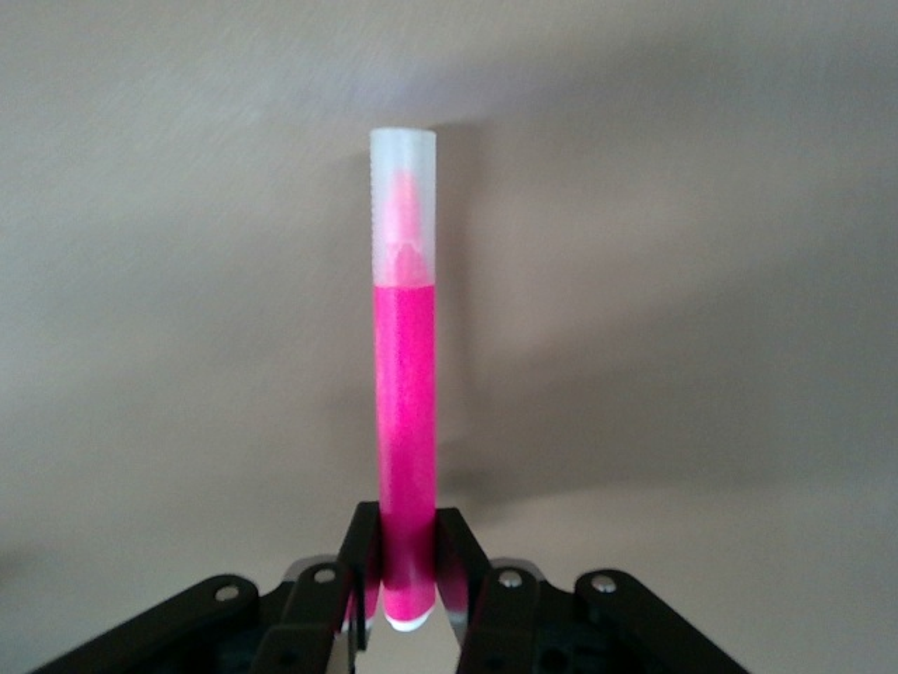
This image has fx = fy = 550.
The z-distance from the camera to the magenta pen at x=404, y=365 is 13.0 centimeters.
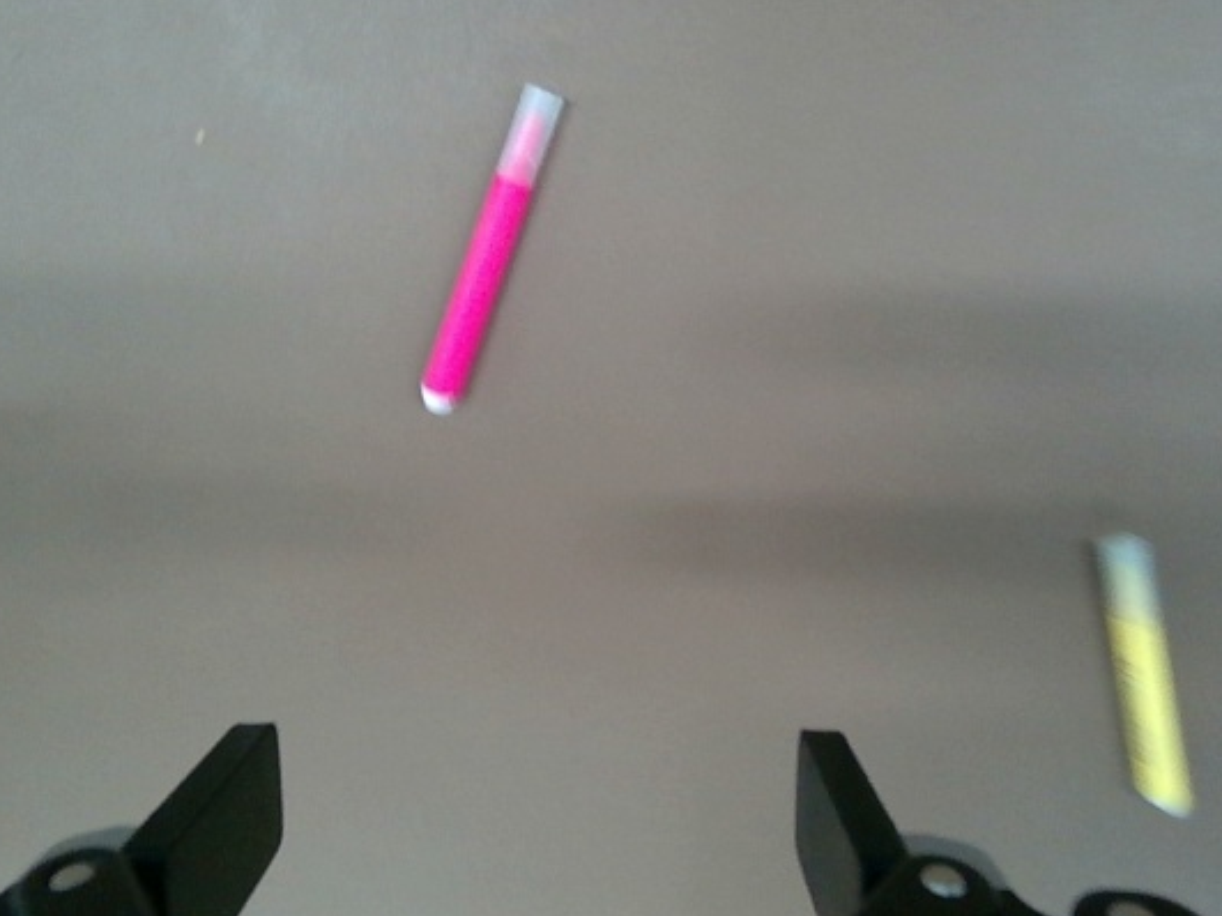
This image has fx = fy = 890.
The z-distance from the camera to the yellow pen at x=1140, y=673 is 38.3 centimeters.
